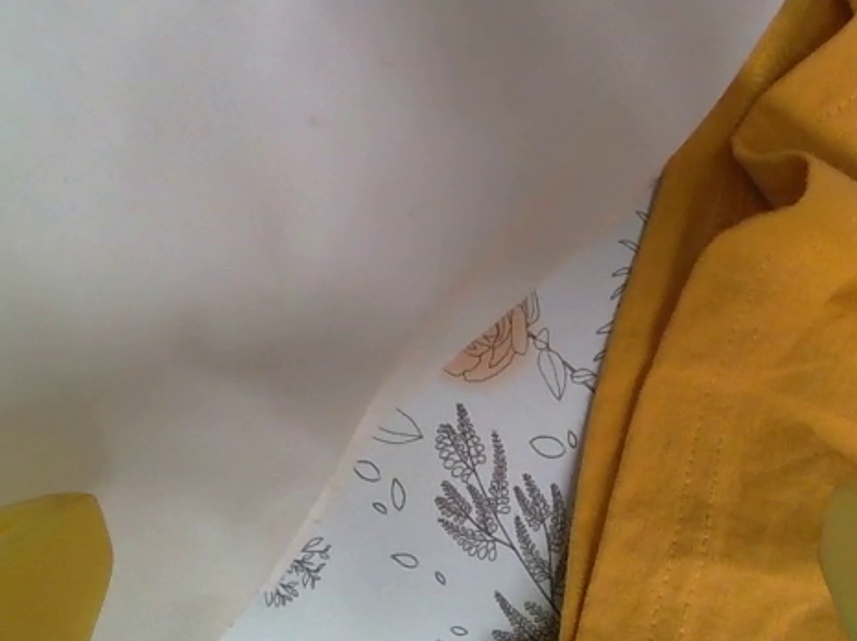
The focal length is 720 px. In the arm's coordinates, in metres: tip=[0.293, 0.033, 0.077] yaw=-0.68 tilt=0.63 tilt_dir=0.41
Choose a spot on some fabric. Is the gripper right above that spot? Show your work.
Fabric: at (822, 323)
Where the gripper would land: (368, 448)
Offset right in the image ≈ 0.106 m
Offset up in the image ≈ 0.025 m
Image right, in the arm's axes = (cos(yaw), sin(yaw)) = (cos(-0.68), sin(-0.68)) = (0.778, -0.629)
Image up, in the arm's axes = (-sin(yaw), cos(yaw)) = (0.629, 0.778)
Move = offset right · image right + offset up · image up = 0.106 · (0.778, -0.629) + 0.025 · (0.629, 0.778) = (0.098, -0.047) m
Goal = tip + move = (0.293, 0.033) + (0.098, -0.047) = (0.391, -0.014) m
Distance to move = √(0.098² + (-0.047)²) = 0.109 m
Lined up (within 0.02 m)? 0.109 ≥ 0.02, so no
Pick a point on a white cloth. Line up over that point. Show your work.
White cloth: at (236, 105)
Where the gripper would land: (368, 448)
Offset right in the image ≈ -0.029 m
Offset up in the image ≈ 0.060 m
Image right, in the arm's axes = (cos(yaw), sin(yaw)) = (cos(-0.68), sin(-0.68)) = (0.778, -0.629)
Image up, in the arm's axes = (-sin(yaw), cos(yaw)) = (0.629, 0.778)
Move = offset right · image right + offset up · image up = -0.029 · (0.778, -0.629) + 0.060 · (0.629, 0.778) = (0.015, 0.065) m
Goal = tip + move = (0.293, 0.033) + (0.015, 0.065) = (0.308, 0.098) m
Distance to move = √(0.015² + 0.065²) = 0.067 m
Lined up before the move (within 0.02 m)? 0.067 ≥ 0.02, so no
